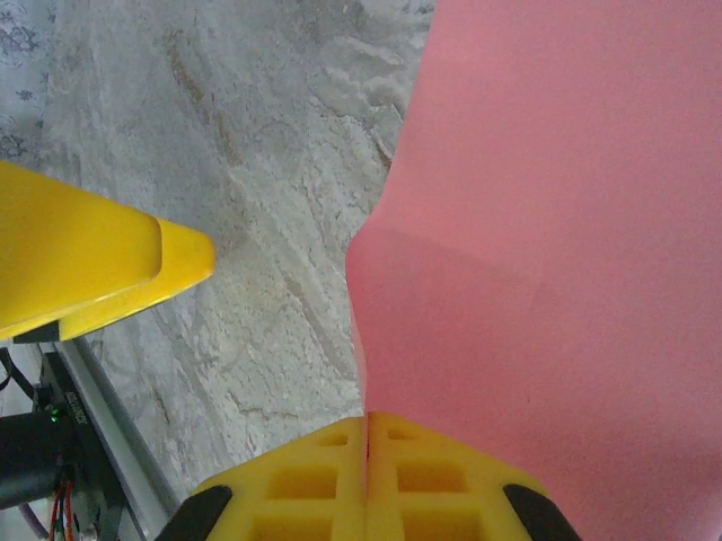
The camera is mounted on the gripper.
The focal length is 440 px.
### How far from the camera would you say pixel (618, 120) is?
That's 87 mm.

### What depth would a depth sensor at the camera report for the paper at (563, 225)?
The paper at (563, 225) sits about 93 mm away.

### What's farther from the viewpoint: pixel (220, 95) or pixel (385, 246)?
Pixel (220, 95) lies farther out.

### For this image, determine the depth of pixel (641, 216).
Close to 83 mm.

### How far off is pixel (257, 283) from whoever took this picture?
Somewhere near 174 mm.

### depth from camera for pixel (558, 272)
Its depth is about 93 mm.

